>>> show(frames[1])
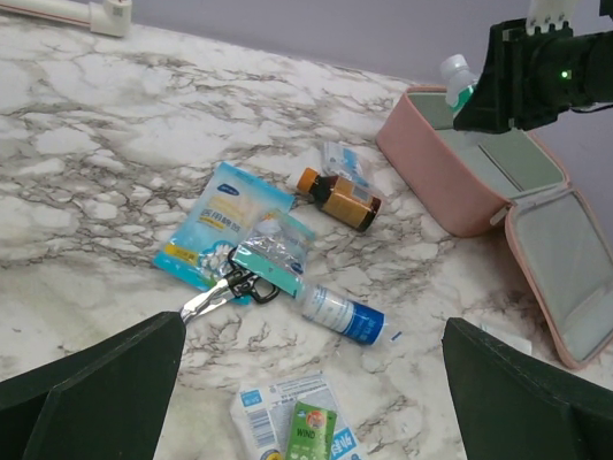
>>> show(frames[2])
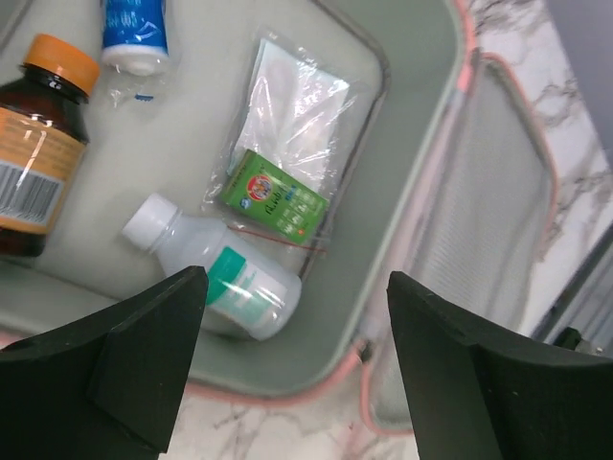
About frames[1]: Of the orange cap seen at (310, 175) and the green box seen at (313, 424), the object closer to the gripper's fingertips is the green box.
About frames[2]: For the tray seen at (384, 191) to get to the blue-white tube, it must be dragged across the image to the left.
